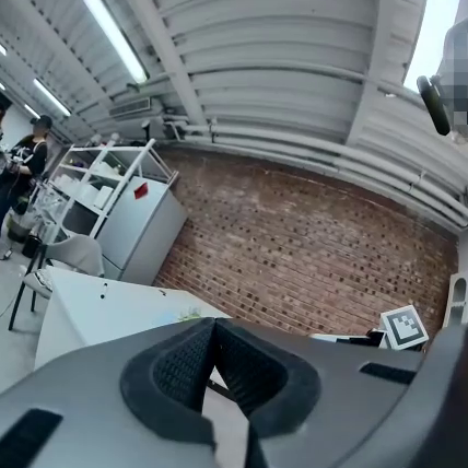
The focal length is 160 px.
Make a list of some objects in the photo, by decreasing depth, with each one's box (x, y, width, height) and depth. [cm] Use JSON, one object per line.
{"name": "gray chair", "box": [9, 235, 95, 95], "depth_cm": 117.7}
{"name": "white side table", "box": [35, 267, 194, 101], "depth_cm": 41.1}

